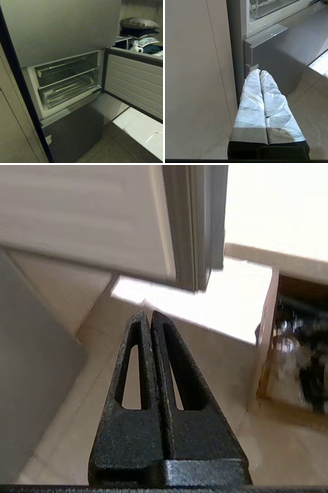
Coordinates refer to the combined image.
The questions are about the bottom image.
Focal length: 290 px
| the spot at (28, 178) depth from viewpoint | 34.0 centimetres |
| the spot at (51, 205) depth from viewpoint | 36.9 centimetres |
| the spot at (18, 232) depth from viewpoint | 45.6 centimetres |
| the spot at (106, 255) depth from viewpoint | 42.5 centimetres |
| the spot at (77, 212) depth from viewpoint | 36.3 centimetres |
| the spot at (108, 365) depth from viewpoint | 125.2 centimetres |
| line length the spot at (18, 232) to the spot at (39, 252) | 4.9 centimetres |
